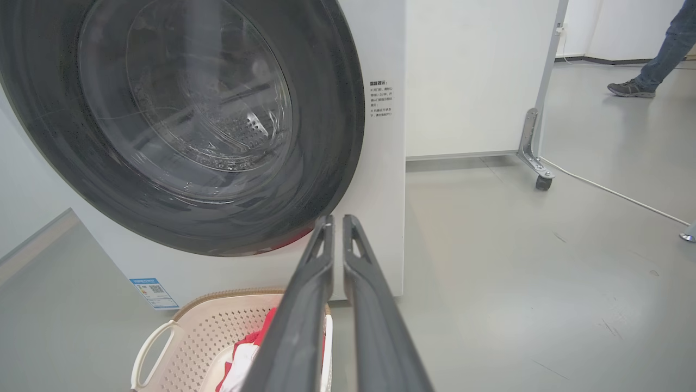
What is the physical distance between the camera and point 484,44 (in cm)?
80.5

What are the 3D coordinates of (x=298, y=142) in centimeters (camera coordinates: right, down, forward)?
(-7.2, -10.9, 39.0)

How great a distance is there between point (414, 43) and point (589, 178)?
30.69 inches

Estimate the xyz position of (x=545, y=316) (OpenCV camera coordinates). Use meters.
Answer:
(0.411, 0.205, 0.549)

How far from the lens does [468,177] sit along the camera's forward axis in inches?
41.60

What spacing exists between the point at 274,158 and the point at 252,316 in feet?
1.015

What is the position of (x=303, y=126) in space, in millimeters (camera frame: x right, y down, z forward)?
(-63, -128, 376)

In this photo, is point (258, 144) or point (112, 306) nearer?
point (258, 144)

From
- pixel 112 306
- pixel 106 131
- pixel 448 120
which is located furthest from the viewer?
pixel 448 120

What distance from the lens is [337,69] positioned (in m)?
0.325

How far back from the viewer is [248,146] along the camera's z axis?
1.455 ft

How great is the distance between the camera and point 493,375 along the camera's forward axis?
1.543ft

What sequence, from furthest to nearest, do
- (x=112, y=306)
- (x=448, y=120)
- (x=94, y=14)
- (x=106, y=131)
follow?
(x=448, y=120) > (x=112, y=306) > (x=106, y=131) > (x=94, y=14)

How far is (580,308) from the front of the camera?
21.59 inches

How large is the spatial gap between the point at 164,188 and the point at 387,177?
1.216 feet

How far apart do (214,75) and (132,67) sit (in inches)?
4.51

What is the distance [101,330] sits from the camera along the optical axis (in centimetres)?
65.5

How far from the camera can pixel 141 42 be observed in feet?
1.144

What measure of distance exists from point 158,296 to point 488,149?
113.2 centimetres

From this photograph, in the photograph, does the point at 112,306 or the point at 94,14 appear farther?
the point at 112,306

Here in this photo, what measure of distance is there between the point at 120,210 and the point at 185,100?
21.2cm

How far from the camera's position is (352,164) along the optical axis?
0.391m

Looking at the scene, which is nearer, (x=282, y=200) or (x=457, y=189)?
(x=282, y=200)
